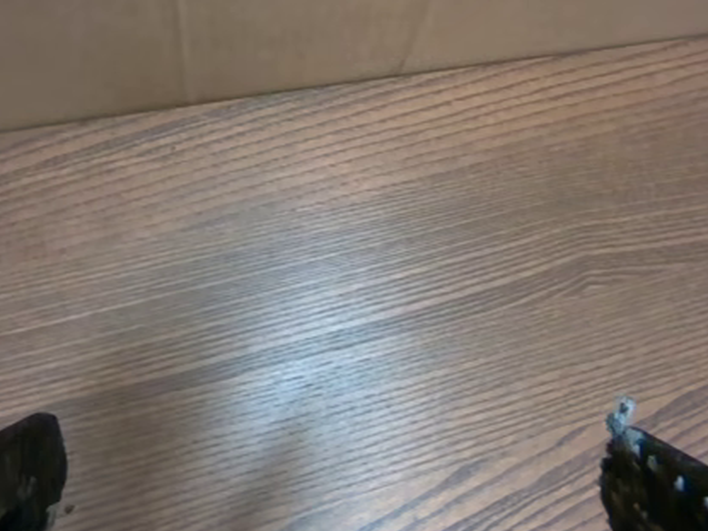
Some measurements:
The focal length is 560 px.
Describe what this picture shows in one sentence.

A brown wood-grain surface with a soft patch of reflected light, a plain tan strip along the top, and two dark gripper tips at the lower corners.

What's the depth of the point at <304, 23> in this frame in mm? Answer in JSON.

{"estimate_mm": 310}

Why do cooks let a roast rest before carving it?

Resting helps the meat hold on to its juices when it is cut.

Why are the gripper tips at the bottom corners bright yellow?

They're not yellow; they're black.

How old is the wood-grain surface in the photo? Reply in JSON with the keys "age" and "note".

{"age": null, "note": "The photo doesn't show how old the surface is."}

